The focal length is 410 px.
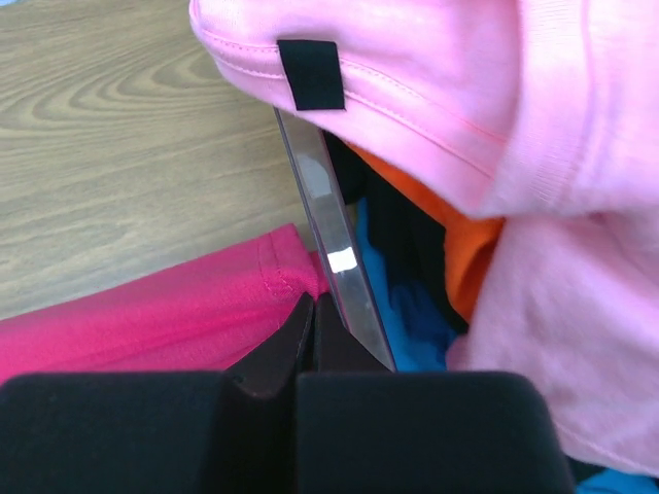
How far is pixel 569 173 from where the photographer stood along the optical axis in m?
0.084

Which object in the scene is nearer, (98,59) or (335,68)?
(335,68)

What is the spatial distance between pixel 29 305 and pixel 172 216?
8.9 centimetres

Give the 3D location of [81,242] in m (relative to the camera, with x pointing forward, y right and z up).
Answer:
(0.221, -0.137, 0.004)

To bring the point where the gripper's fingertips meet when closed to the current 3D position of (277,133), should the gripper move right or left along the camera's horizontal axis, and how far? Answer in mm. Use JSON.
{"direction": "left", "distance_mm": 26}

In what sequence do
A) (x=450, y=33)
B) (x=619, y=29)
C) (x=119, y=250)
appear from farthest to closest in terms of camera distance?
(x=119, y=250)
(x=450, y=33)
(x=619, y=29)

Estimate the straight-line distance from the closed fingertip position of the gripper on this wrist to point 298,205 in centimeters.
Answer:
9.5

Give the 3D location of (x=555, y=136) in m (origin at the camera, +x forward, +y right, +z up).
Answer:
(0.083, 0.046, 0.023)

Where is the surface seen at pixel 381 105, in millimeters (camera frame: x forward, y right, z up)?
(115, 14, 41)

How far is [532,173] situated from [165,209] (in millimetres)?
194

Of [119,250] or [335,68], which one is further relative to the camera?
[119,250]

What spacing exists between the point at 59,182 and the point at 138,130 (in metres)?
0.052

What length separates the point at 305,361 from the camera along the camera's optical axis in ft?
0.286

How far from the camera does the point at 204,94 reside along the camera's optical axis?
231 mm

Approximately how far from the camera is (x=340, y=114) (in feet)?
0.395

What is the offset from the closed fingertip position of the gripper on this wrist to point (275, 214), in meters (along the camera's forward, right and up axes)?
(0.081, -0.026, 0.039)

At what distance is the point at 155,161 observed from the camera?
0.742ft

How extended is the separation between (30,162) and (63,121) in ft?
0.093

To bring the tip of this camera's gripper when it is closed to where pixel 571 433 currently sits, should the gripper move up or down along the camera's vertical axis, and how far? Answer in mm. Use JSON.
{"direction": "down", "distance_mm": 44}

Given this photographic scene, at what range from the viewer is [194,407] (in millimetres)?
33

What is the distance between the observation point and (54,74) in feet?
0.736

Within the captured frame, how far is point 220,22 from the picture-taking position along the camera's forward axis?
0.110m

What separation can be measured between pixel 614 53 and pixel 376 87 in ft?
0.182

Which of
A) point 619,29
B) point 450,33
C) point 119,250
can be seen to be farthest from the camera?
point 119,250

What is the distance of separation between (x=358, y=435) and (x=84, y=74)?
0.265m

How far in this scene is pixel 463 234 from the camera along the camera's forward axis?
12.4 cm

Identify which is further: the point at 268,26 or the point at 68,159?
the point at 68,159
